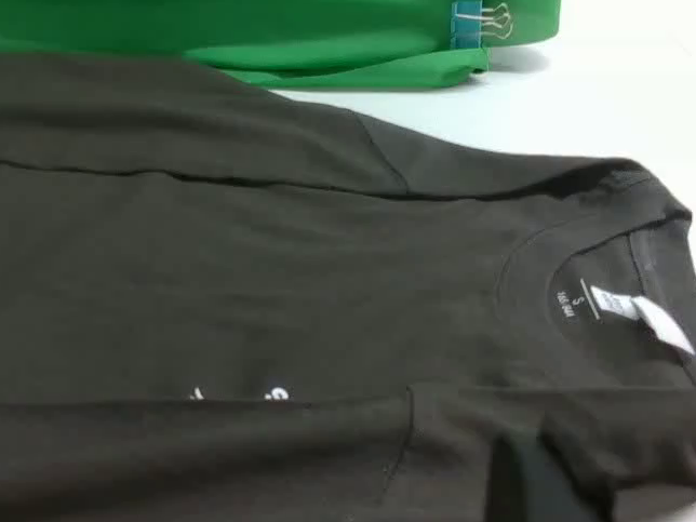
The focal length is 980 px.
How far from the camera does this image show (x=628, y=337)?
39.8 centimetres

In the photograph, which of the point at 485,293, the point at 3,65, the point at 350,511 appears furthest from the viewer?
the point at 3,65

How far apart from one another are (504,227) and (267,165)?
4.98 inches

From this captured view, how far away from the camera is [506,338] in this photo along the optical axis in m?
0.391

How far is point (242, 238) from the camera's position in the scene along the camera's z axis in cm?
45.0

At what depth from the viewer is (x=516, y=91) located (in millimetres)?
652

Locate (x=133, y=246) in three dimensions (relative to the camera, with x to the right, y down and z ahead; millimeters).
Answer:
(-96, -6, 431)

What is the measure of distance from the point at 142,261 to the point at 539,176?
0.206 meters

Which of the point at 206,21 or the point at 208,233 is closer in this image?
the point at 208,233

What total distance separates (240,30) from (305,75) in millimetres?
57

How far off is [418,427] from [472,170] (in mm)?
214

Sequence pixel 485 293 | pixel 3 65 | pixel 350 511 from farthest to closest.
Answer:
1. pixel 3 65
2. pixel 485 293
3. pixel 350 511

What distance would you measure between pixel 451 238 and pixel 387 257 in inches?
1.39

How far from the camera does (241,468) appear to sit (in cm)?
31.3

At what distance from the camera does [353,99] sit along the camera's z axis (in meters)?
0.627

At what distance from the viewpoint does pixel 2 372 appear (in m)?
0.353

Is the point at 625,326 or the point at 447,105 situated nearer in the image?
the point at 625,326

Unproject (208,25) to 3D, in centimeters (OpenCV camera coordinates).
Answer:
(-9.5, -16.0, 65.7)

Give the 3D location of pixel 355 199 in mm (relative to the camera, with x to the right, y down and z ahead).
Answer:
(3, -31, 488)

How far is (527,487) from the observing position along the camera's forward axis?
0.099 metres

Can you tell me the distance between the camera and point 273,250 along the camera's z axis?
44.3cm

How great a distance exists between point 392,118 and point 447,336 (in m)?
0.241

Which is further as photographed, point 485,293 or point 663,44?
point 663,44
